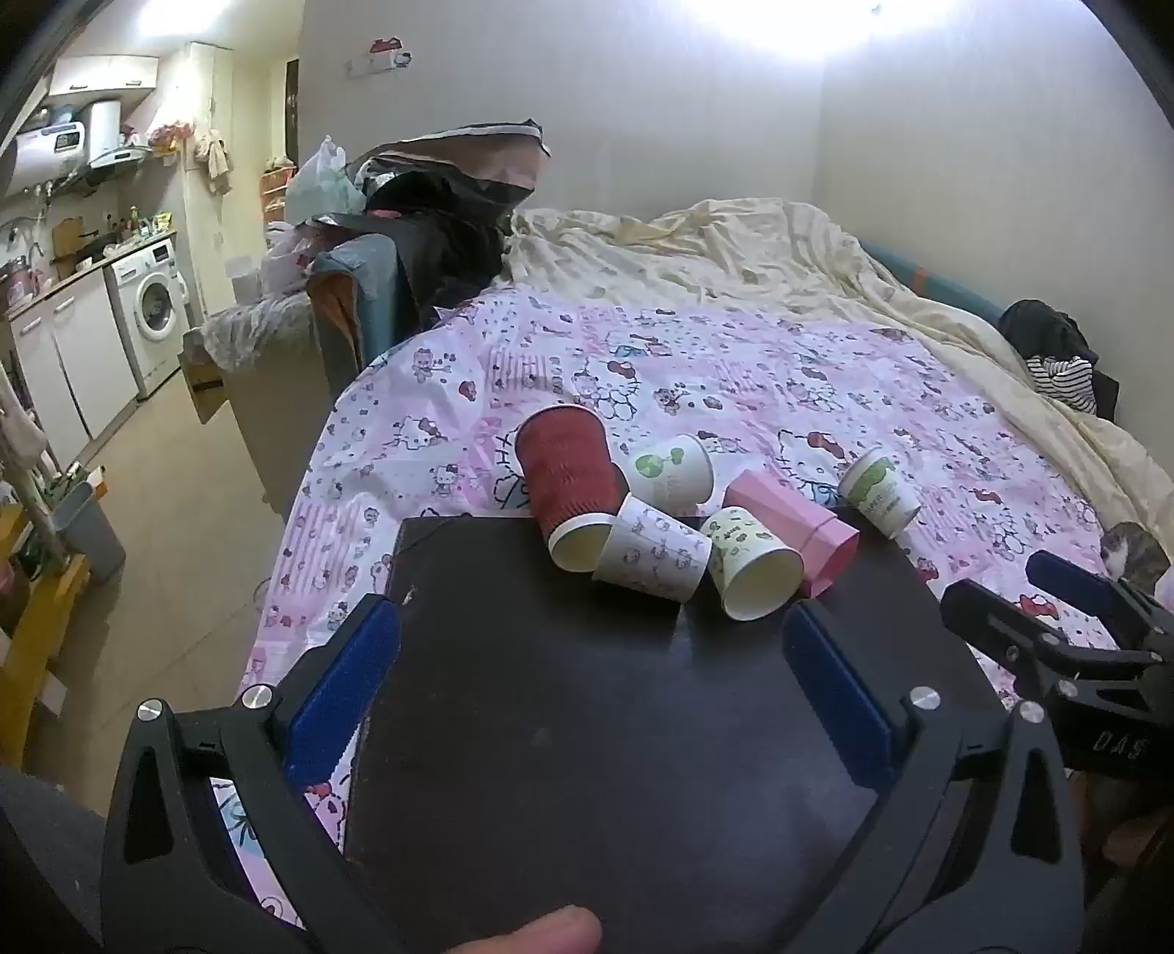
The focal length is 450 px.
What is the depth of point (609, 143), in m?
1.372
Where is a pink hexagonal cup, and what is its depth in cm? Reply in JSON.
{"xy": [795, 525], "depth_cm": 33.9}
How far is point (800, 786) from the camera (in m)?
0.213
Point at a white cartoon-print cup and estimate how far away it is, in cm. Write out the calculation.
Position in the image: (654, 550)
Opposite edges: (608, 535), (702, 574)
Apparent size = sqrt((702 - 608)^2 + (574 - 535)^2) = 102 px
True size: about 7.2 cm
Depth = focal length * true size / apparent size = 450 * 7.2 / 102 = 31.8 cm
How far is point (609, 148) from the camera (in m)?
1.385
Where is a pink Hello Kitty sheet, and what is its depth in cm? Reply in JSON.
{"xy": [735, 368], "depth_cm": 67.0}
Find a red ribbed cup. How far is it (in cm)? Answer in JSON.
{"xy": [564, 480], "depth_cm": 34.5}
